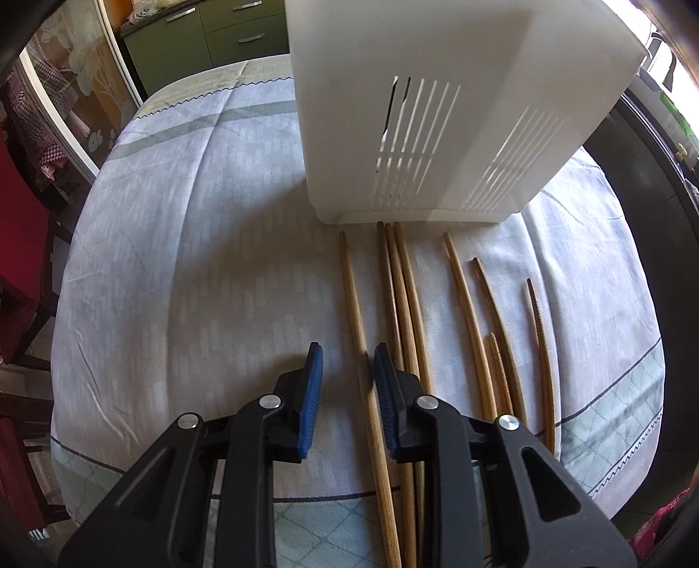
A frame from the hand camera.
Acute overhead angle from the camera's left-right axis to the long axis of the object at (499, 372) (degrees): 77
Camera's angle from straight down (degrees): 20
